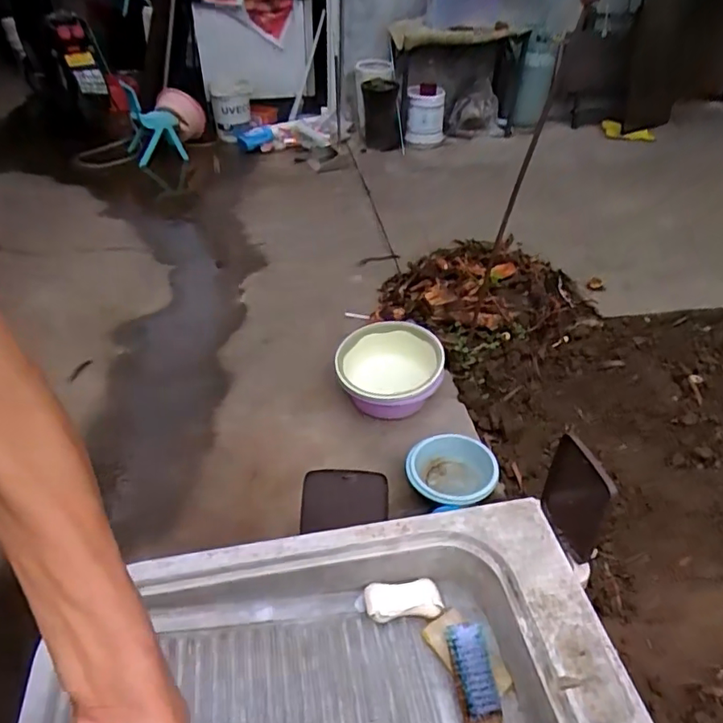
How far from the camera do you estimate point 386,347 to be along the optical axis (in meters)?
2.05

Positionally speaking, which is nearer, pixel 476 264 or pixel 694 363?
pixel 694 363

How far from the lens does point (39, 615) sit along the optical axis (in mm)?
298

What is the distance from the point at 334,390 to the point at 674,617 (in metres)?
1.28

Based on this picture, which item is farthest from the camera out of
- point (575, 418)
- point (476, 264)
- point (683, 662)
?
point (476, 264)

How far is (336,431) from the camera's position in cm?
197.8

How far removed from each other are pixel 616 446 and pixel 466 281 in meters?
0.94

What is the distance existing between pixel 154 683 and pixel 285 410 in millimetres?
1764

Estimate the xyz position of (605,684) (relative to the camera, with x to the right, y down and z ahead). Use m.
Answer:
(0.233, 0.310, 0.529)

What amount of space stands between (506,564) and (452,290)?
193.1 centimetres

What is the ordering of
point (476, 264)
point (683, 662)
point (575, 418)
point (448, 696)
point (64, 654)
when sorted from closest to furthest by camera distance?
point (64, 654), point (448, 696), point (683, 662), point (575, 418), point (476, 264)

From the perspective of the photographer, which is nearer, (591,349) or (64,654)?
(64,654)

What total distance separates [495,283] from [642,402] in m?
0.83

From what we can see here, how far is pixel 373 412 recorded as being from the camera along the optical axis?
6.575 feet

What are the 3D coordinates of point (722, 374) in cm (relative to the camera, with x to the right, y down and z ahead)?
(145.1, 5.6, 227.7)

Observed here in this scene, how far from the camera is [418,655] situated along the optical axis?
633mm

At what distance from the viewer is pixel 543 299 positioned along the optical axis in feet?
8.45

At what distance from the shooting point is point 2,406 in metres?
0.30

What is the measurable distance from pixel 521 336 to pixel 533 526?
1803mm

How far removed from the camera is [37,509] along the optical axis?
29.7 cm

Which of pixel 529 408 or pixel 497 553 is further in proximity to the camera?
pixel 529 408

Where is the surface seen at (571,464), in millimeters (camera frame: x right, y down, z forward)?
(416, 206, 1111)

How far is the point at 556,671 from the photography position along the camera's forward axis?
537 millimetres
